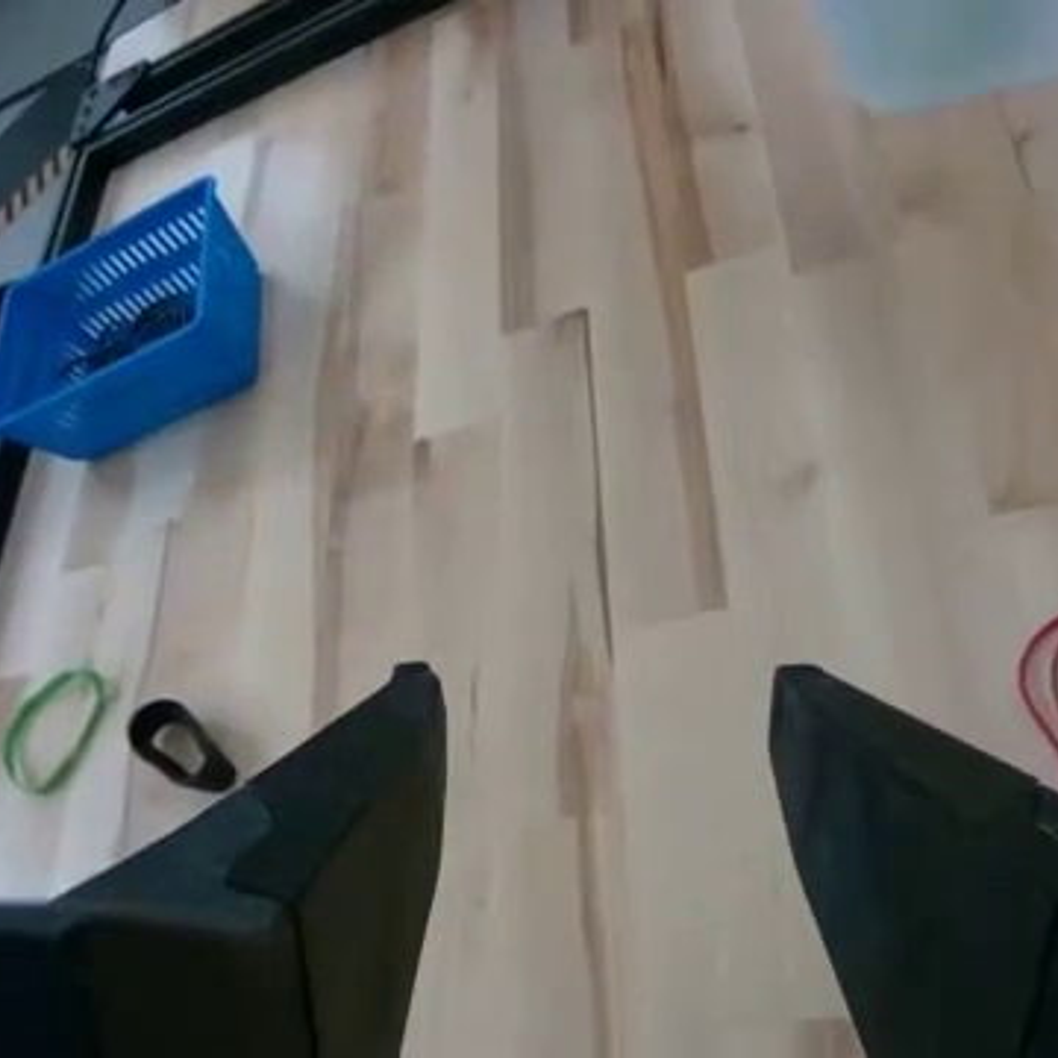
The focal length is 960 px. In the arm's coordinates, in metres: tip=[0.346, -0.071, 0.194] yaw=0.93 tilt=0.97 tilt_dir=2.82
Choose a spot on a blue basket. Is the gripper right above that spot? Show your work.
Blue basket: at (89, 386)
Where the gripper would land: (860, 948)
Error right in the image ~ -0.312 m
Error up in the image ~ 0.268 m
Image right, in the arm's axes = (cos(yaw), sin(yaw)) = (cos(0.93), sin(0.93)) = (0.598, 0.802)
Image up, in the arm's axes = (-sin(yaw), cos(yaw)) = (-0.802, 0.598)
Move = error right * image right + error up * image up = -0.312 * (0.598, 0.802) + 0.268 * (-0.802, 0.598) = (-0.402, -0.090) m
Target = tip + move = (0.346, -0.071) + (-0.402, -0.090) = (-0.056, -0.161) m
Length of the move = sqrt((-0.402)**2 + (-0.090)**2) = 0.412 m
Lined up (within 0.02 m)? 0.412 >= 0.02, so no
